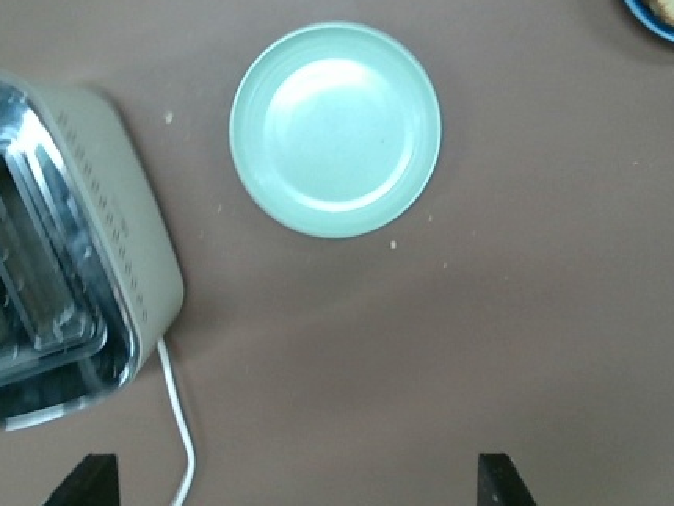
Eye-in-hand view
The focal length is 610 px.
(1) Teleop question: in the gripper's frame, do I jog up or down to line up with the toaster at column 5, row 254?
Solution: Go up.
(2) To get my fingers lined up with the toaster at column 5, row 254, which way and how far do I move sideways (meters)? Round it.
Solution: Estimate: 0.23 m left.
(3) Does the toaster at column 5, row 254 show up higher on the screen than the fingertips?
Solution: Yes.
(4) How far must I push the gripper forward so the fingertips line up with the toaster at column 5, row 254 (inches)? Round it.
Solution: Approximately 11 in.
